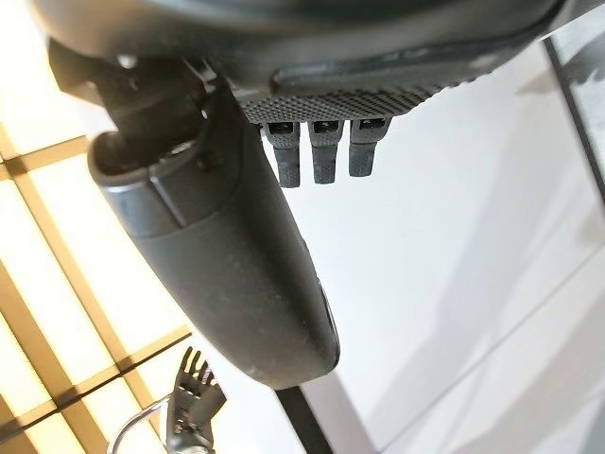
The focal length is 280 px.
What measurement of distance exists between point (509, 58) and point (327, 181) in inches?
5.14

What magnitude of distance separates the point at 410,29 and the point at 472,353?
525 millimetres

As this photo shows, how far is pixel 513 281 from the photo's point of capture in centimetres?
52.5

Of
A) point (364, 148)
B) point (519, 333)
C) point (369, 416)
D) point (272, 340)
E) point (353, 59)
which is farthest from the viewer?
point (519, 333)

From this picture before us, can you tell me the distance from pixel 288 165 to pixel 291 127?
32 millimetres

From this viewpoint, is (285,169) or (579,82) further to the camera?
(579,82)

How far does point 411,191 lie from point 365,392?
11.79 inches

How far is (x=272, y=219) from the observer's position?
0.062m

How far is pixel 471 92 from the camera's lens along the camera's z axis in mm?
577

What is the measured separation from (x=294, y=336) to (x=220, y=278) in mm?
29

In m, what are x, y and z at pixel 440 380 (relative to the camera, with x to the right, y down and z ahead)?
(0.200, 0.209, 0.414)

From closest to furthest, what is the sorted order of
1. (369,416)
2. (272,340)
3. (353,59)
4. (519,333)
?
(353,59) < (272,340) < (369,416) < (519,333)

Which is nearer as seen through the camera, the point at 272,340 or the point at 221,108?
the point at 221,108

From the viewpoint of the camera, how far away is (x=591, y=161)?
2.216 ft

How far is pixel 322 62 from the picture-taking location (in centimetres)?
4.9

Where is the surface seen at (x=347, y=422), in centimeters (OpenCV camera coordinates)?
(5.4, 22.1, 33.9)

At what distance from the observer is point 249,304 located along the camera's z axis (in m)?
0.066

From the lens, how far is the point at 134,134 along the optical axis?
50 millimetres

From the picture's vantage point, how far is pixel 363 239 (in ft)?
1.300

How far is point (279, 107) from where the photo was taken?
8.2cm

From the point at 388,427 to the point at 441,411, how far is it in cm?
9.7

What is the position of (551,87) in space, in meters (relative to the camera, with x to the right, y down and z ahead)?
(0.608, -0.364, 0.687)

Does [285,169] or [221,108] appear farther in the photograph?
[285,169]
